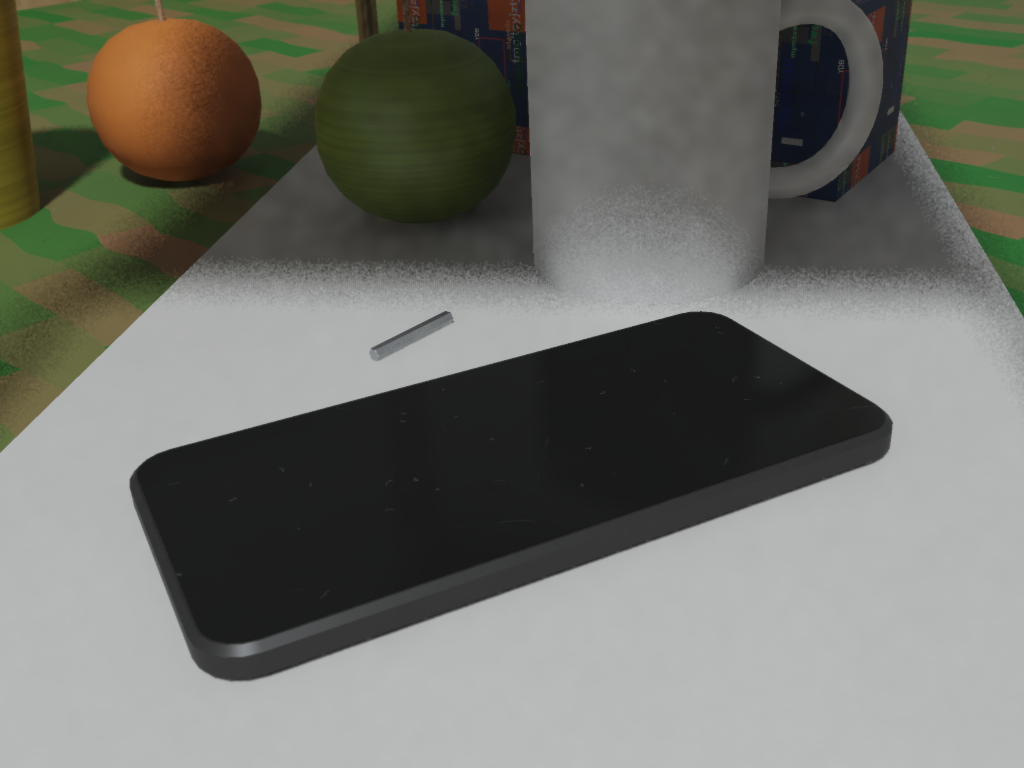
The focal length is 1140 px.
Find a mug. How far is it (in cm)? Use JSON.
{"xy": [671, 139], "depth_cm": 31.3}
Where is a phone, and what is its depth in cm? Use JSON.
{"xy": [481, 484], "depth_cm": 23.9}
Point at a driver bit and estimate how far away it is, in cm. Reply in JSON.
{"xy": [410, 335], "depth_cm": 31.8}
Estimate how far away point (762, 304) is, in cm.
33.3
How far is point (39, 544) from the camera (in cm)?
24.1
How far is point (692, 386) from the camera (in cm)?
27.3
